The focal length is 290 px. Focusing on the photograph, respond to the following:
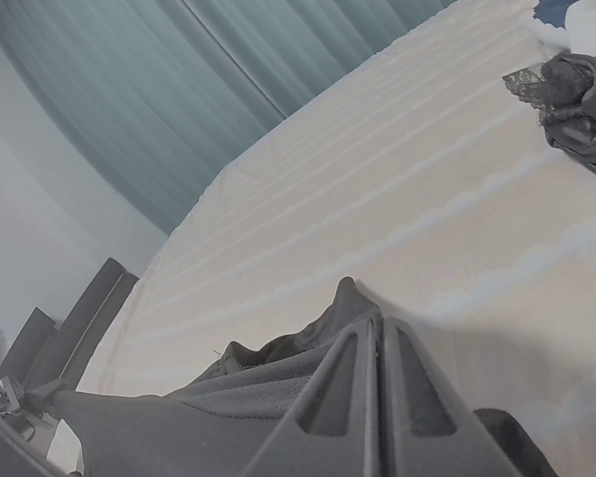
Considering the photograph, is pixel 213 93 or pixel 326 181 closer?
pixel 326 181

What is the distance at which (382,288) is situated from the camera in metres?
0.21

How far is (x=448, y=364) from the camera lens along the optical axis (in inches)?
5.58

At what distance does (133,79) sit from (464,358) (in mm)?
2119

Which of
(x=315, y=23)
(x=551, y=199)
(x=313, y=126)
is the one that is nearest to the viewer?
(x=551, y=199)

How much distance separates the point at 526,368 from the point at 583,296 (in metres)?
0.04

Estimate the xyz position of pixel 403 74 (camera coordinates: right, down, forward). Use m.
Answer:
(0.211, -0.339, 0.516)

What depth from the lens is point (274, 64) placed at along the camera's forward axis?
4.463ft

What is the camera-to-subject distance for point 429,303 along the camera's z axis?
174mm

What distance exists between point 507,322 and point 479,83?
0.982ft

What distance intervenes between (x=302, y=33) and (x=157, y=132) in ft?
3.91

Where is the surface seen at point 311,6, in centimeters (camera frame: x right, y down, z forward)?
(1.1, -107.6, 111.1)

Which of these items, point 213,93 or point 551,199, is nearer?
point 551,199

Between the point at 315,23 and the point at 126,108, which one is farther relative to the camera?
the point at 126,108

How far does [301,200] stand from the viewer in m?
0.45

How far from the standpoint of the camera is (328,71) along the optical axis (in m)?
1.31

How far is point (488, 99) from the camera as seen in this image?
0.799ft

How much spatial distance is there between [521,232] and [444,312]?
2.73 inches

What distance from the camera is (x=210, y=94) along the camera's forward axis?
5.173ft

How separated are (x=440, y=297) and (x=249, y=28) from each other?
158.4cm

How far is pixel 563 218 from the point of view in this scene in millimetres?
126

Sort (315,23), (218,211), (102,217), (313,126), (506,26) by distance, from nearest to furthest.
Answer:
(506,26)
(313,126)
(218,211)
(315,23)
(102,217)

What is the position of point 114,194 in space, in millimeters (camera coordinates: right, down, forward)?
(-1551, -302, 2326)
